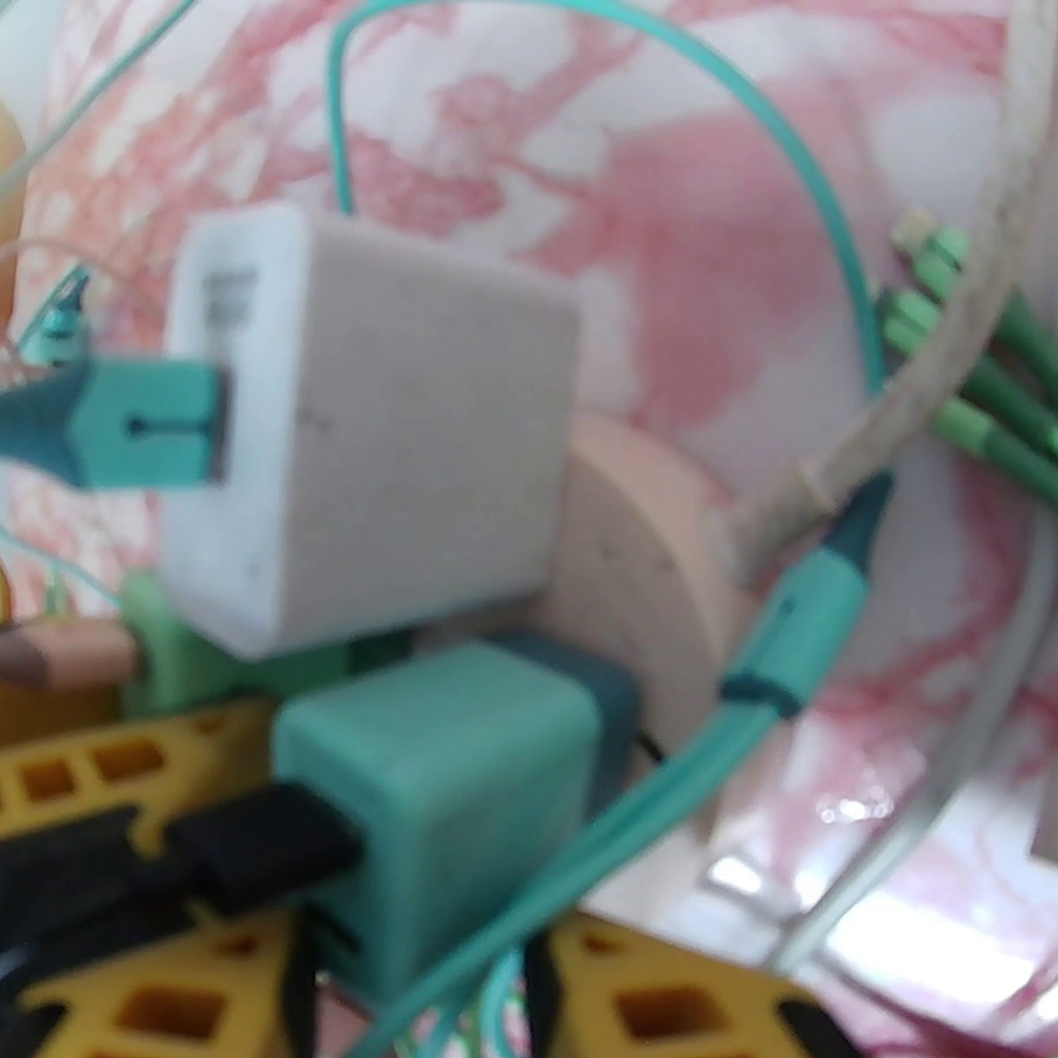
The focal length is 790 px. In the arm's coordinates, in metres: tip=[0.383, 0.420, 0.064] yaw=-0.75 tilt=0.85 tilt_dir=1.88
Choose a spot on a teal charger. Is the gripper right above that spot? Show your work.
Teal charger: pixel (468, 761)
Going straight down, the gripper lands at: (442, 951)
Gap right in the picture: about 0.007 m
Gap up in the picture: about 0.029 m
Picture right, in the arm's axes = (cos(yaw), sin(yaw)) = (cos(-0.75), sin(-0.75)) = (0.732, -0.682)
Picture up, in the arm's axes = (-sin(yaw), cos(yaw)) = (0.682, 0.732)
Move = gap right * picture right + gap up * picture up = 0.007 * (0.732, -0.682) + 0.029 * (0.682, 0.732) = (0.025, 0.016) m
Target = tip + move = (0.383, 0.420) + (0.025, 0.016) = (0.408, 0.436) m
Distance to move = sqrt(0.025^2 + 0.016^2) = 0.030 m
Lined up (within 0.02 m)? 0.030 >= 0.02, so no
